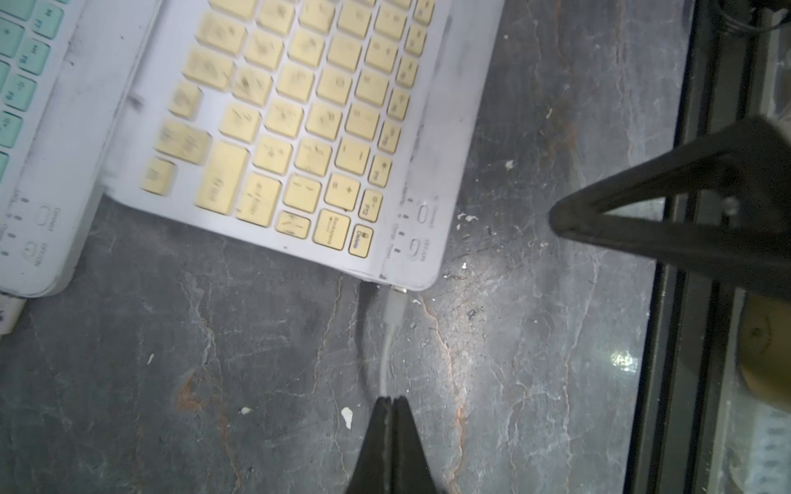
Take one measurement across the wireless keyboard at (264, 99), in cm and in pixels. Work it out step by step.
True size ~ 16.8 cm
Edges: (139, 70), (467, 148)
Size in the image = sqrt((467 - 139)**2 + (148 - 70)**2) = 337 px
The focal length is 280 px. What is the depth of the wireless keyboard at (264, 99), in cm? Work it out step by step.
Distance = focal length * true size / size in the image = 280 * 16.8 / 337 = 14.0 cm
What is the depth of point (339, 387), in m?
0.15
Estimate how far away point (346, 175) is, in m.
0.14
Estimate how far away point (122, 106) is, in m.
0.13
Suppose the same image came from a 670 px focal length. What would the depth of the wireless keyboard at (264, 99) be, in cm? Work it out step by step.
Distance = focal length * true size / size in the image = 670 * 16.8 / 337 = 33.4 cm
